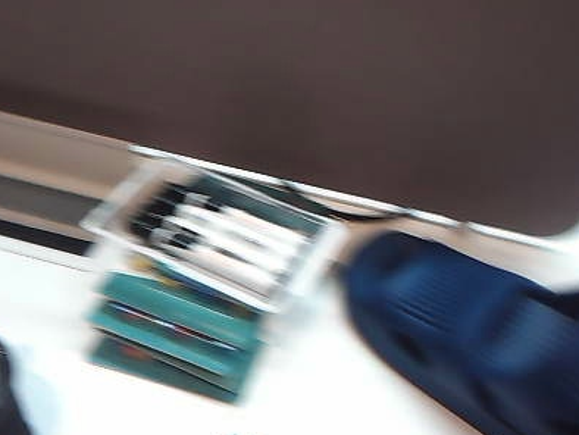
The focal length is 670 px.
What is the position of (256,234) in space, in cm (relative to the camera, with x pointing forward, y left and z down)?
(52.9, 2.6, 1.3)

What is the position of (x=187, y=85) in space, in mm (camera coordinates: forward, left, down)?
(604, 93, -119)

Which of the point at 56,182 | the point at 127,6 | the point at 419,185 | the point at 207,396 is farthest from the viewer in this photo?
the point at 56,182

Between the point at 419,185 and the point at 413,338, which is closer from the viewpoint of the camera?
the point at 413,338

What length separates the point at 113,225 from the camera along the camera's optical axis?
1.687ft

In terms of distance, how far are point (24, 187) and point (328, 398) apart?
36.4 centimetres

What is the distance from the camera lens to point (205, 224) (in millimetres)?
534

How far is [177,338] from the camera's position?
51.0cm

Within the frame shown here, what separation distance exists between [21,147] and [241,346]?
0.33 meters

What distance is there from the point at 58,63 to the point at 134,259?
0.718ft

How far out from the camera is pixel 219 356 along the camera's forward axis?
50.2cm

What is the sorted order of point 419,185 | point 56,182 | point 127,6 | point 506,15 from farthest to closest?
point 56,182 > point 419,185 > point 127,6 > point 506,15

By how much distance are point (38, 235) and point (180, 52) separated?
211mm

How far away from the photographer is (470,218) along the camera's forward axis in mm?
622

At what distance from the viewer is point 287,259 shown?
1.682 ft

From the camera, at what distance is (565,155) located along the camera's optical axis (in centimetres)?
54.6

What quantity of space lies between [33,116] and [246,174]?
22.1 centimetres

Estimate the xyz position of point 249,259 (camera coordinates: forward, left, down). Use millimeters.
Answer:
(513, 31, 32)

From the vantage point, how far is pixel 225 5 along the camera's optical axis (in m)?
0.53

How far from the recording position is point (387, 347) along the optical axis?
20.89 inches

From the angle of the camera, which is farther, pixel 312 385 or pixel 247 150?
pixel 247 150

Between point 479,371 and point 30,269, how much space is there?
38.2 cm

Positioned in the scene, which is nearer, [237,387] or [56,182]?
[237,387]
